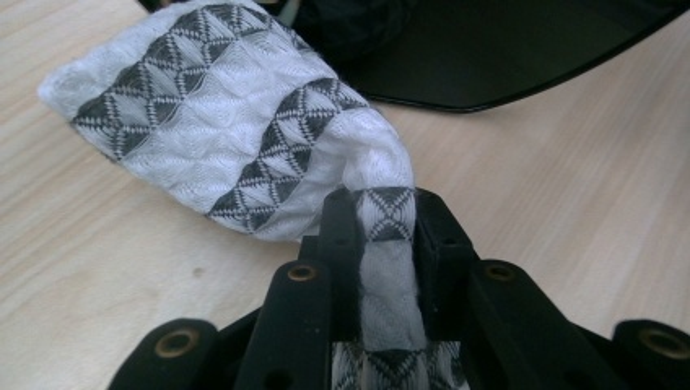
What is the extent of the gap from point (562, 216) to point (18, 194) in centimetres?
20.2

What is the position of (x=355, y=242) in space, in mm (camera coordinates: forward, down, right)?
(74, 10, 2)

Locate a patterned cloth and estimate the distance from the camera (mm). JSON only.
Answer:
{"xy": [236, 138], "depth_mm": 81}

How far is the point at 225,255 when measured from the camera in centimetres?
12.2

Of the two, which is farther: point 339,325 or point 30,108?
point 30,108

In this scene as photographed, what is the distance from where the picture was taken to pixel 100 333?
109mm

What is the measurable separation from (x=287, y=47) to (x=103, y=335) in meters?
0.103

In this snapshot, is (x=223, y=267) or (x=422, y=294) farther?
(x=223, y=267)

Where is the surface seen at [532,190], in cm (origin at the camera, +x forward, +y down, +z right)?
(15.0, -0.2, 8.0)

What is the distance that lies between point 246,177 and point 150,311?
2.55 inches

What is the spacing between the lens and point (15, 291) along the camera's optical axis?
0.355 ft

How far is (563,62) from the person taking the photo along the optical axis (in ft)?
0.408

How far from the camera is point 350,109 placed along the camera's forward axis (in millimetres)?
76

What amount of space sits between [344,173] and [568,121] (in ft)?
0.439

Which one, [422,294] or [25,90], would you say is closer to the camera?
[422,294]

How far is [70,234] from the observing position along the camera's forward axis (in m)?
0.115

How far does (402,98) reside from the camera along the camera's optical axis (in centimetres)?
14.6

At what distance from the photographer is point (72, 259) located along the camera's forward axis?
0.371 feet
